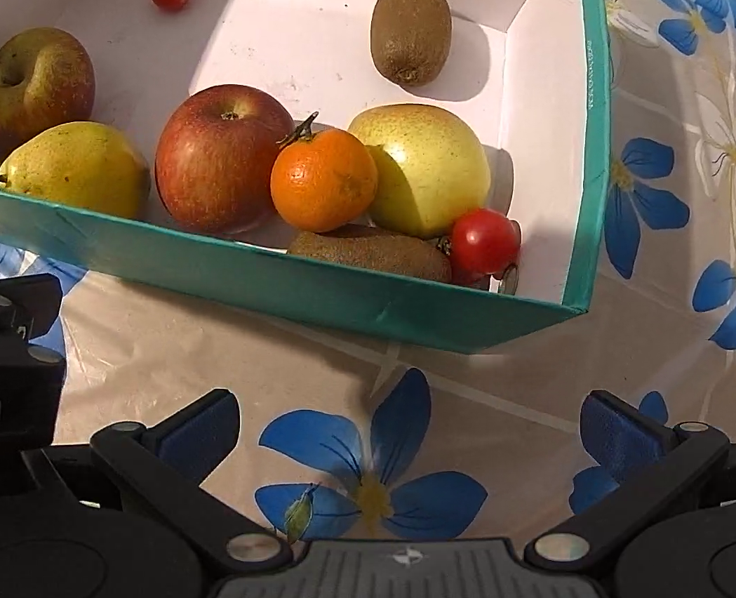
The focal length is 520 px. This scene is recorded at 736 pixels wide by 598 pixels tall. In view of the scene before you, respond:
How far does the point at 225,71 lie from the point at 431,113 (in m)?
0.123

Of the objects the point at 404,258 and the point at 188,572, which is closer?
the point at 188,572

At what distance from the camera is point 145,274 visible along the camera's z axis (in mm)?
203

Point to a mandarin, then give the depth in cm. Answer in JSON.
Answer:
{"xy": [324, 179], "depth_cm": 18.0}

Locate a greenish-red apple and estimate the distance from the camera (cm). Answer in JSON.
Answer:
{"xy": [29, 88], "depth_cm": 18.3}

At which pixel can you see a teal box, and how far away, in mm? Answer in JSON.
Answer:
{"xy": [596, 76], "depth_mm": 167}

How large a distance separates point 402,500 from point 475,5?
274 mm

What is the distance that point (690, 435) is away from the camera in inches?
3.10

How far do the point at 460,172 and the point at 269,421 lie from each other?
5.35 inches

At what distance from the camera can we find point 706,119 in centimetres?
30.1

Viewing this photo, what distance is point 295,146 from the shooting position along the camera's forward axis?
7.35 inches

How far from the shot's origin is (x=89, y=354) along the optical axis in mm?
222

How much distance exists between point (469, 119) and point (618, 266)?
116 mm

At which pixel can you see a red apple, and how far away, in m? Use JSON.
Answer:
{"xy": [219, 154], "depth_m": 0.189}

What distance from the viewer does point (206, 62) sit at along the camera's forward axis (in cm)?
25.6

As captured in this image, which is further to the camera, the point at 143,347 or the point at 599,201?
the point at 143,347

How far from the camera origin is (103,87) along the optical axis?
0.805ft

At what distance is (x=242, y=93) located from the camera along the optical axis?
0.206 meters

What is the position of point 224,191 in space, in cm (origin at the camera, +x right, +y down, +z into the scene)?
(-5.6, -4.1, 19.5)

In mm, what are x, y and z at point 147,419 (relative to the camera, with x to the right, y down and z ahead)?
(-101, 56, 221)
